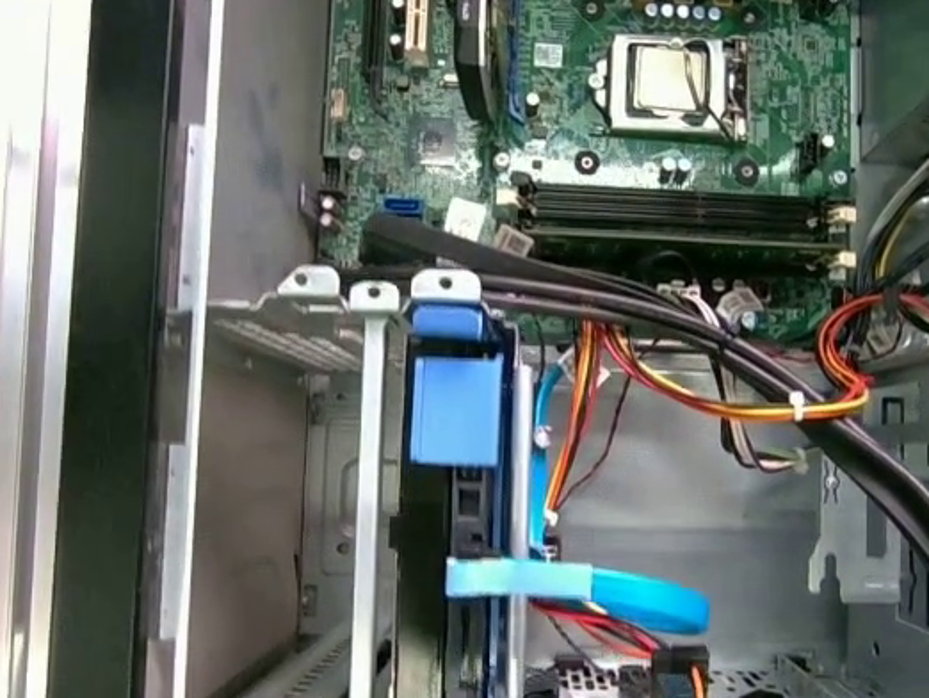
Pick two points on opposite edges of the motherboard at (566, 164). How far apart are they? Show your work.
Real size ≈ 24.4 cm
Edge pixels: (324, 164), (851, 164)
Size in pixels = 851 − 324 = 527 px
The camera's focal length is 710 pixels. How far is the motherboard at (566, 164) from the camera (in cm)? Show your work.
Depth = focal length × real size ÷ size in pixels = 710 × 24.4 ÷ 527 = 32.9 cm
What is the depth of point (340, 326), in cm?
20.8
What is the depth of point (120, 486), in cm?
15.5
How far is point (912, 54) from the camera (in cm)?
29.6
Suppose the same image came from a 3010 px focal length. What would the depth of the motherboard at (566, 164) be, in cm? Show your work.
Depth = focal length × real size ÷ size in pixels = 3010 × 24.4 ÷ 527 = 139.4 cm
